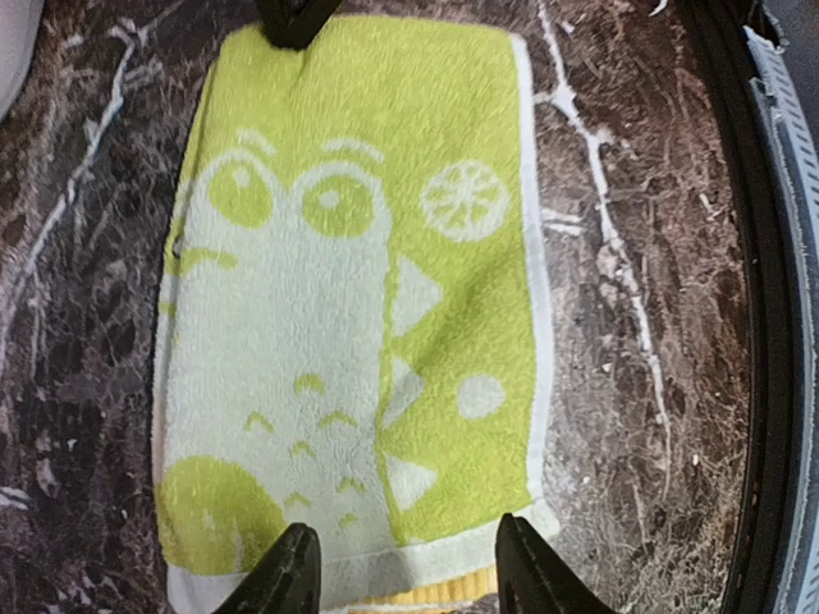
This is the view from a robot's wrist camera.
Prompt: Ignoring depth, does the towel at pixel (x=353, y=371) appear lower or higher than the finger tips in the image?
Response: Higher

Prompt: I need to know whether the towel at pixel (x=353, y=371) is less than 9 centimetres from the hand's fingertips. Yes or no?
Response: Yes

